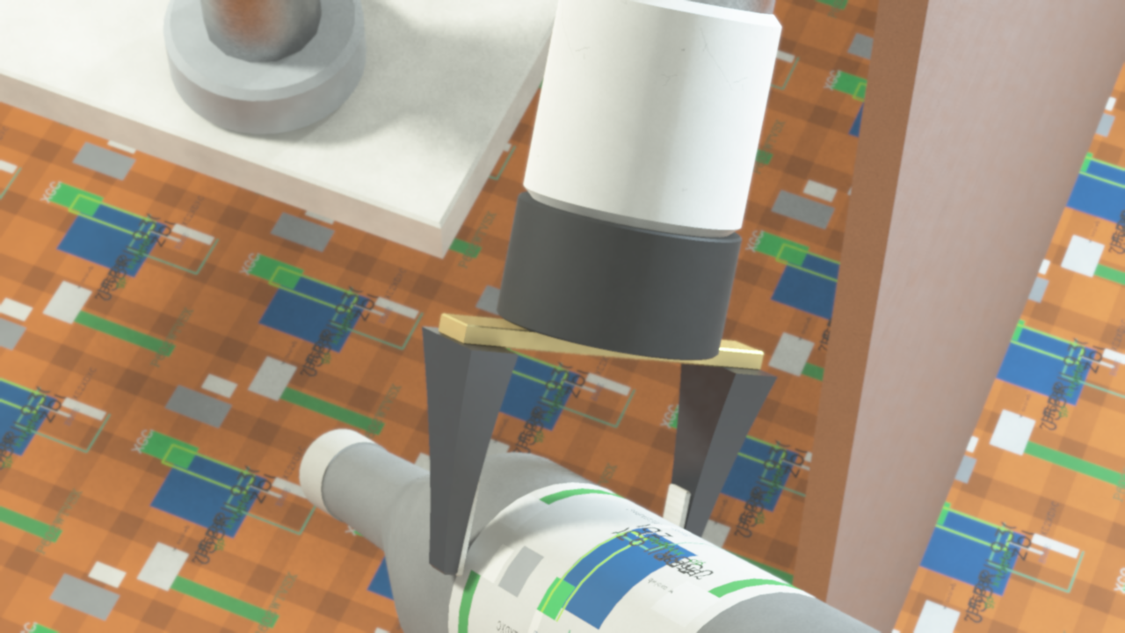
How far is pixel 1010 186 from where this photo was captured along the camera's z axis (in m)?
1.715

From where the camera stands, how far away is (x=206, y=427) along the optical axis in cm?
213.3

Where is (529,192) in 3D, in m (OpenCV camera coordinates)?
(-0.010, -0.038, 0.834)

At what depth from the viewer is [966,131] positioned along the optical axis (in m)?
1.378

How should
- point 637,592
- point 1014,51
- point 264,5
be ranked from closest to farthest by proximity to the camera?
point 637,592
point 264,5
point 1014,51

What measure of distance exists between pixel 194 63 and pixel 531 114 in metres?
0.921

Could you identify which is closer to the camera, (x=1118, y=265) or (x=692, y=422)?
(x=692, y=422)

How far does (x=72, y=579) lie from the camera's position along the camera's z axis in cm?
205.8

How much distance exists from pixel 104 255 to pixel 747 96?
1471 millimetres

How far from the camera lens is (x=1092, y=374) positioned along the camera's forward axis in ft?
7.097

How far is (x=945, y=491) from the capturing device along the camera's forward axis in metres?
2.059

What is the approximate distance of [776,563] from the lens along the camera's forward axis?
2.067 metres

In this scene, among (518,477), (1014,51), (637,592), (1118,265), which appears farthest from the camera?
(1118,265)

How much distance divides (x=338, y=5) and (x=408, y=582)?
2.020 feet

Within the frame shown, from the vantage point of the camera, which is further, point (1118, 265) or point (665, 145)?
point (1118, 265)

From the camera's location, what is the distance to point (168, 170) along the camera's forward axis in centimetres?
227.3

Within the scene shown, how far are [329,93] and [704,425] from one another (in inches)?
22.99

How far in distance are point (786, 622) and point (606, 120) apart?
0.162 m

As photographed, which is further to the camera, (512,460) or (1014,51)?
(1014,51)

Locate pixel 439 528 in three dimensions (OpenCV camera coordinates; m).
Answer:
(-0.037, 0.064, 0.831)

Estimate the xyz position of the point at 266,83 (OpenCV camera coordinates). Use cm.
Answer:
(-14.9, -11.8, 139.4)

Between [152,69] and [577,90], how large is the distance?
671 mm

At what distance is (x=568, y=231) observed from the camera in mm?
813
